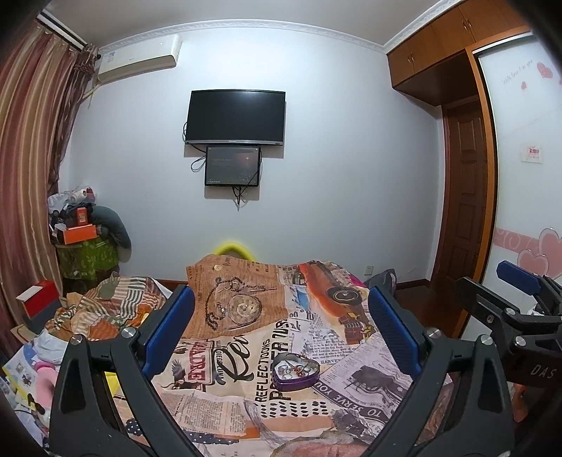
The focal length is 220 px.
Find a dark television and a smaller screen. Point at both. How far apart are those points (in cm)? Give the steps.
Dark television: at (234, 117), depth ≈ 139.7 cm
Smaller screen: at (233, 166), depth ≈ 145.6 cm
Gap in the image plane ≈ 36.7 cm
Depth gap = 145.6 - 139.7 = 5.9 cm
Total distance = √(gap in the image plane² + depth gap²) = √(36.7² + 5.9²) = 37.2 cm
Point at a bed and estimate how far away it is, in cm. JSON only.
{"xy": [351, 380], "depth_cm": 35.0}
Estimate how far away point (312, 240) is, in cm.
172.0
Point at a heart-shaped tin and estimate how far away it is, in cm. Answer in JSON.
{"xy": [295, 373], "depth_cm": 36.6}
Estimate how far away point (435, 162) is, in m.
1.78
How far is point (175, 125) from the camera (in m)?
1.40
